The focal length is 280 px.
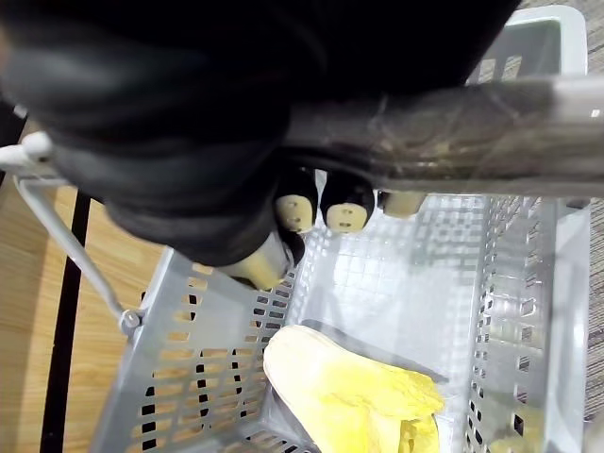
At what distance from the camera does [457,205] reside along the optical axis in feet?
1.101

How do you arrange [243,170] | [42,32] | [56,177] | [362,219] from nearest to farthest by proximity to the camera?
[42,32] → [243,170] → [362,219] → [56,177]

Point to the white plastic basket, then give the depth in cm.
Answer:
(190, 378), 26.7 cm

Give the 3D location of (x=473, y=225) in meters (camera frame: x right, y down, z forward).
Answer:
(0.203, -0.014, 0.324)

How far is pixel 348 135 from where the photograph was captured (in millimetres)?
66

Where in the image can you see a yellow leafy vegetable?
[354, 395]

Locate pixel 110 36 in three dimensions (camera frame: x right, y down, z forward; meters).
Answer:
(-0.027, -0.030, 0.042)

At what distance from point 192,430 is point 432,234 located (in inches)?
13.04

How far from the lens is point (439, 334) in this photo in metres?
0.315

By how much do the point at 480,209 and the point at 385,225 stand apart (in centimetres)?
10.5

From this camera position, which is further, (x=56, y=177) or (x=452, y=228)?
(x=452, y=228)

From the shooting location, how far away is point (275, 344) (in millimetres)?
331

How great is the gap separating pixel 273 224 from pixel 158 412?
0.245 m

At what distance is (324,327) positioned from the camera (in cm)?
36.9

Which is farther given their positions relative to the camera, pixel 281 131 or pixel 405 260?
pixel 405 260

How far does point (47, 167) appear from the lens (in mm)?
134

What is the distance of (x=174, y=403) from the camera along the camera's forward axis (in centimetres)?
25.6

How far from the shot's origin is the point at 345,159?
0.234 feet

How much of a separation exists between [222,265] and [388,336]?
0.995ft
